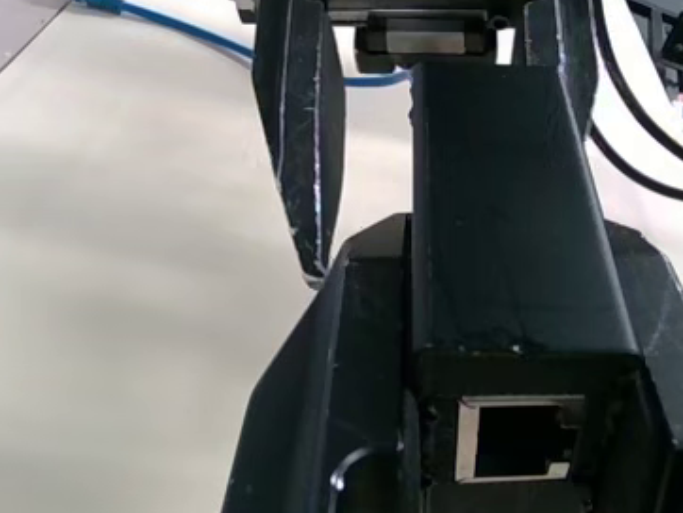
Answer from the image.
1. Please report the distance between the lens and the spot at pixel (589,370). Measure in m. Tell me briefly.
0.06 m or so.
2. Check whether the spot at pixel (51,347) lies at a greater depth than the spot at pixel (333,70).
yes
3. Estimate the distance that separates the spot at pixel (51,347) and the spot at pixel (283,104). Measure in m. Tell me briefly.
Close to 0.17 m.
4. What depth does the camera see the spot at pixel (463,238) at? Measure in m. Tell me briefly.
Roughly 0.07 m.
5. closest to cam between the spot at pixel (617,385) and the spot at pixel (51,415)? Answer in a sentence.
The spot at pixel (617,385) sits closer.
